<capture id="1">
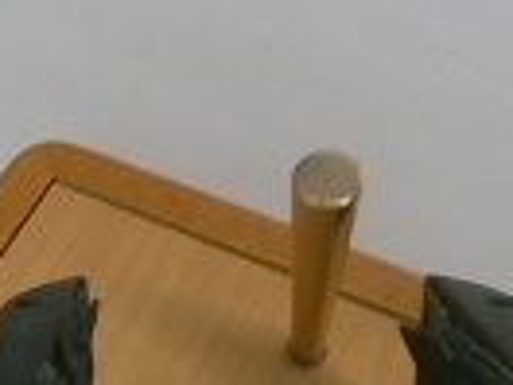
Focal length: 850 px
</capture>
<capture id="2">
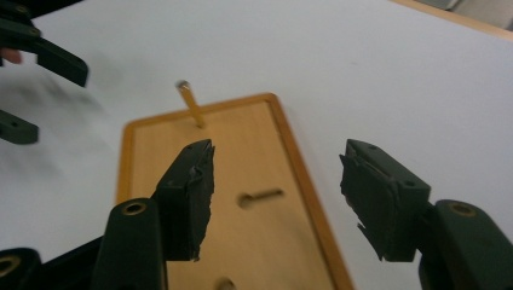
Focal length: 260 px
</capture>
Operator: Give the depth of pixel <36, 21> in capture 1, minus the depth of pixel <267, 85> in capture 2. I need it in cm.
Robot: -5 cm
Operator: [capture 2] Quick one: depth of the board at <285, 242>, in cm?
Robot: 16 cm
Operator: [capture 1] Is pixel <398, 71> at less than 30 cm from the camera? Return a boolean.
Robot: True
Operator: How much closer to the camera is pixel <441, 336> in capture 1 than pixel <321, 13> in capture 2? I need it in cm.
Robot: 21 cm
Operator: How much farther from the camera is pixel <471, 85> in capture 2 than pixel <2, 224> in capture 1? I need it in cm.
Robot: 7 cm
